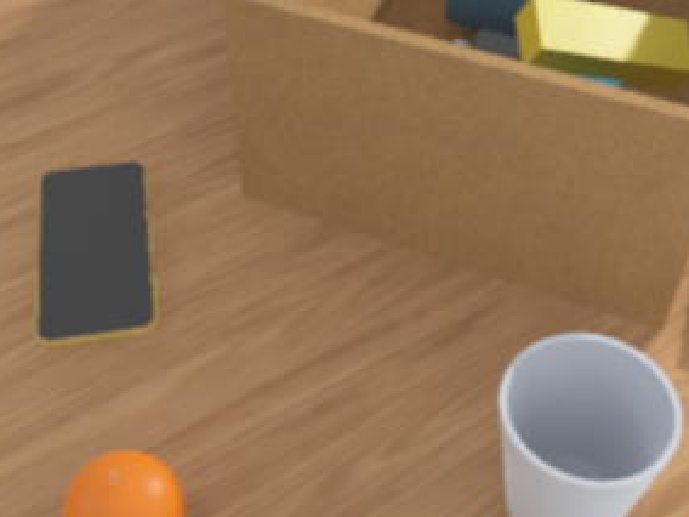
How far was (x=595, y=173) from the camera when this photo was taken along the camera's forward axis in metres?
0.599

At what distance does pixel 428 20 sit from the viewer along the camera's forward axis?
34.65 inches

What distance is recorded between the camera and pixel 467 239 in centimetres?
68.4

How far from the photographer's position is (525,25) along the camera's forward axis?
0.725 meters

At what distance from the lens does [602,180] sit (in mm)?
600

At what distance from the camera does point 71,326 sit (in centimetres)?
66.4

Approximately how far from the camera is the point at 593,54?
0.712 metres

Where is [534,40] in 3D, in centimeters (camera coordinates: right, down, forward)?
(13.0, -14.8, 71.1)

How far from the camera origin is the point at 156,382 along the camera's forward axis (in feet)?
2.119

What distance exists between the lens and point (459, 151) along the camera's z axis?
63.2 centimetres
